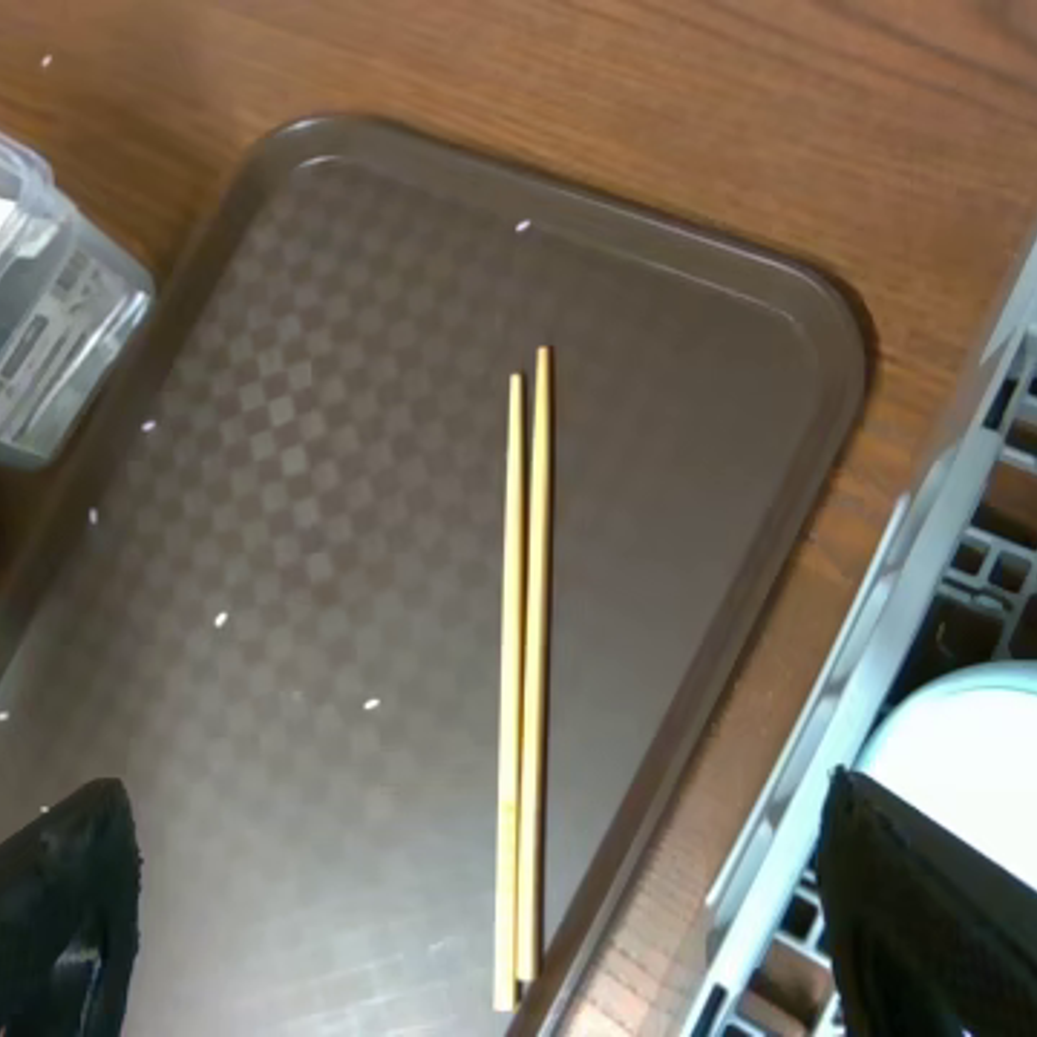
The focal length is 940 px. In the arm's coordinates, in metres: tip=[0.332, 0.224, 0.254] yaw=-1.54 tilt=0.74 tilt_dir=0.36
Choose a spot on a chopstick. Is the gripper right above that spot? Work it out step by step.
Chopstick: pixel (511, 502)
Going straight down, the gripper lands at: (690, 792)
Gap right in the image ≈ -0.066 m
Gap up in the image ≈ 0.111 m
Image right, in the arm's axes = (cos(yaw), sin(yaw)) = (cos(-1.54), sin(-1.54)) = (0.031, -1.000)
Image up, in the arm's axes = (-sin(yaw), cos(yaw)) = (1.000, 0.031)
Move = gap right · image right + gap up · image up = -0.066 · (0.031, -1.000) + 0.111 · (1.000, 0.031) = (0.109, 0.069) m
New position = tip + move = (0.332, 0.224) + (0.109, 0.069) = (0.441, 0.293) m
Distance to move = √(0.109² + 0.069²) = 0.129 m
Lined up (within 0.02 m)? 0.129 ≥ 0.02, so no
